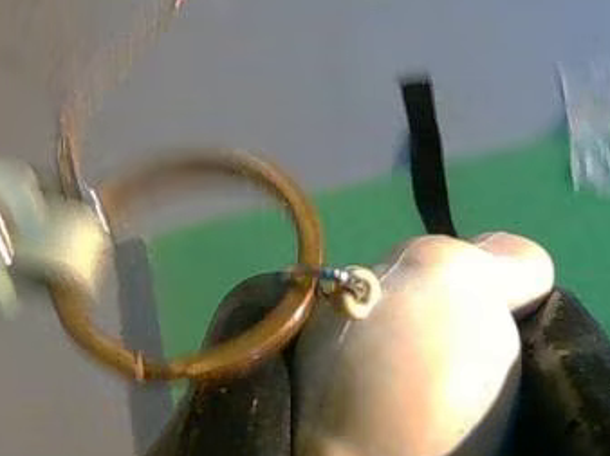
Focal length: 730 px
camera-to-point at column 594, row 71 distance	35.4cm
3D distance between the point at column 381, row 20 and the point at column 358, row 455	36.2cm
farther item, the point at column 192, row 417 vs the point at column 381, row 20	the point at column 381, row 20
